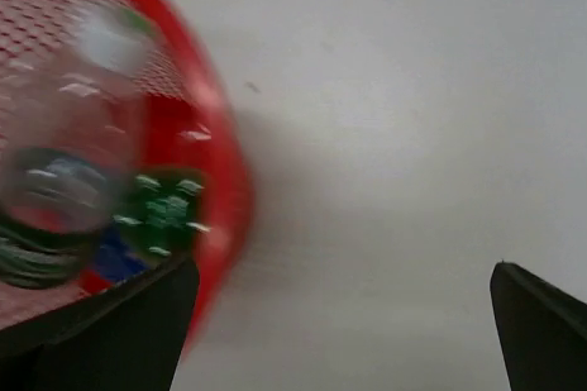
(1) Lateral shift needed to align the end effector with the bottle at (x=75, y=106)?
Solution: Left by 17.0 cm.
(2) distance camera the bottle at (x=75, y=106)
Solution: Approx. 29.8 cm.
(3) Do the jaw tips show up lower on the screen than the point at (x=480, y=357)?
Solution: No.
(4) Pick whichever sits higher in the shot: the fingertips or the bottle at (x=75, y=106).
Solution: The bottle at (x=75, y=106).
